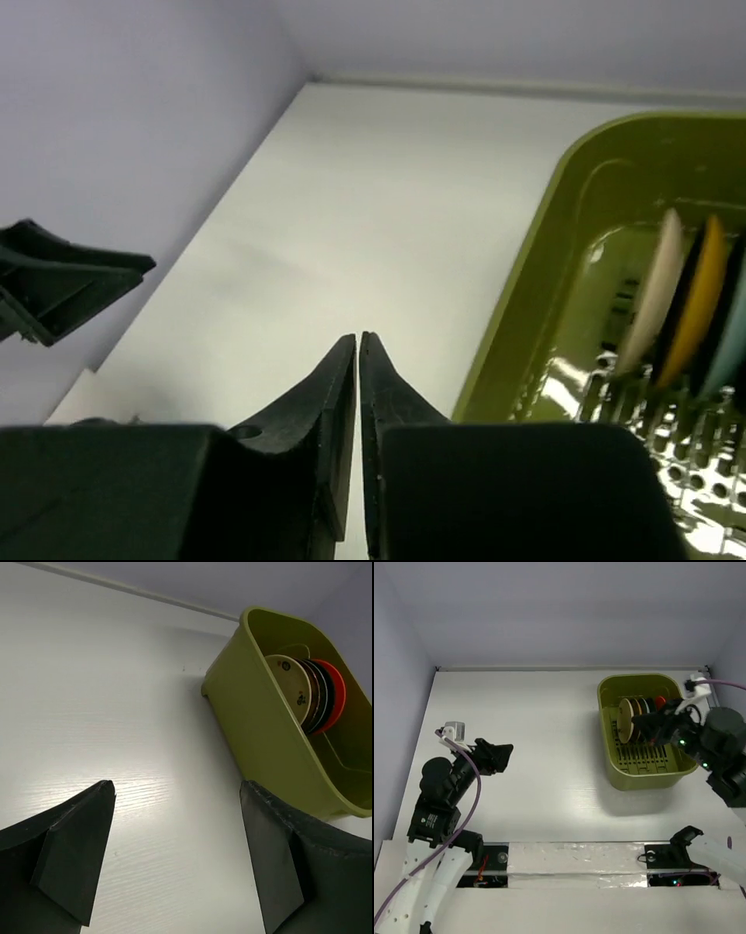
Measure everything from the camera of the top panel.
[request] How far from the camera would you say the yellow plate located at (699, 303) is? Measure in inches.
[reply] Around 12.4 inches.
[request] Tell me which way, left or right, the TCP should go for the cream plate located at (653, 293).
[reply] Right.
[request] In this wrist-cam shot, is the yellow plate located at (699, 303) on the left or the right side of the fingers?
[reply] Right.
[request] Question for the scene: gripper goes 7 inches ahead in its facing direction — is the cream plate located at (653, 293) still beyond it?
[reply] No.
